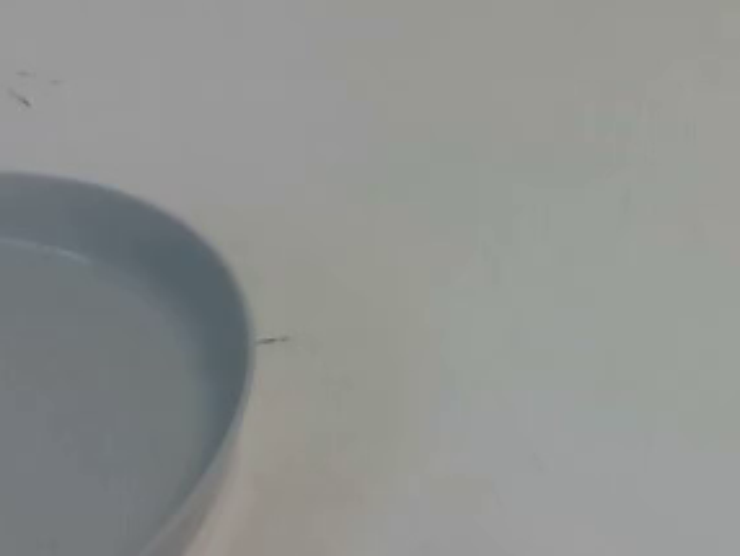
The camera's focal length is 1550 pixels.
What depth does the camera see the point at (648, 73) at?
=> 44.5 cm
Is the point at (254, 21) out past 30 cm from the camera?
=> yes
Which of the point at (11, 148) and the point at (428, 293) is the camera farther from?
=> the point at (11, 148)
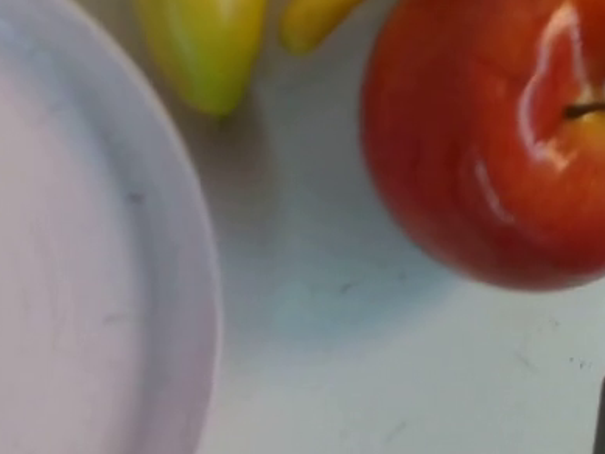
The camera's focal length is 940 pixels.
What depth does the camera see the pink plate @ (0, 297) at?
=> 23.5 cm
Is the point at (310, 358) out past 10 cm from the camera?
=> yes
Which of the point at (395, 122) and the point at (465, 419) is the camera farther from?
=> the point at (465, 419)
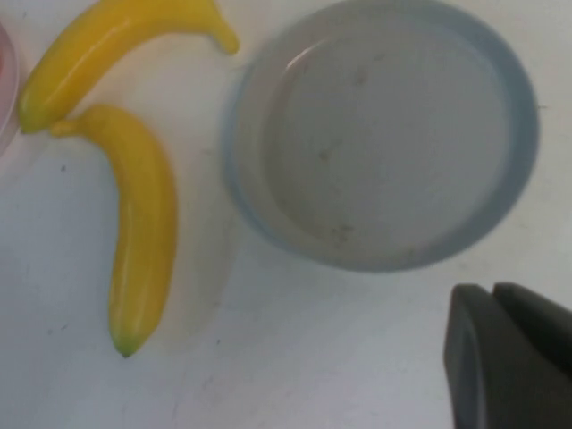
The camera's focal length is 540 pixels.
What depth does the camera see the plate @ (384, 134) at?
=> 33.9 cm
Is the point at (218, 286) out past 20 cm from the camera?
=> yes
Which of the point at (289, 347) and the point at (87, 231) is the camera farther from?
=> the point at (87, 231)
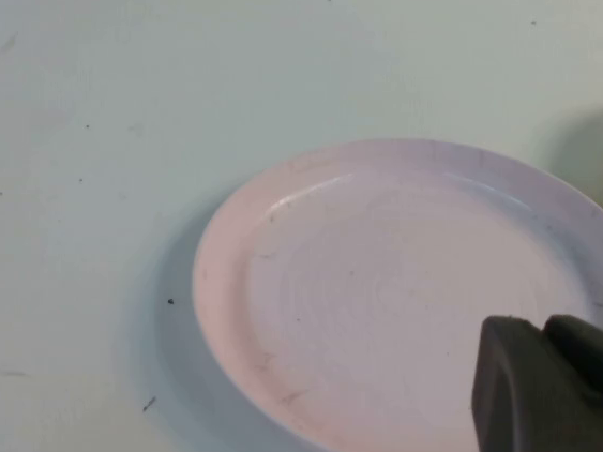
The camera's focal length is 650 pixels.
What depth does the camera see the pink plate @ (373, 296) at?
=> 28.0 cm
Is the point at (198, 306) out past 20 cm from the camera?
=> yes
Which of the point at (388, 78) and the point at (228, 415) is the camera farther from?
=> the point at (388, 78)
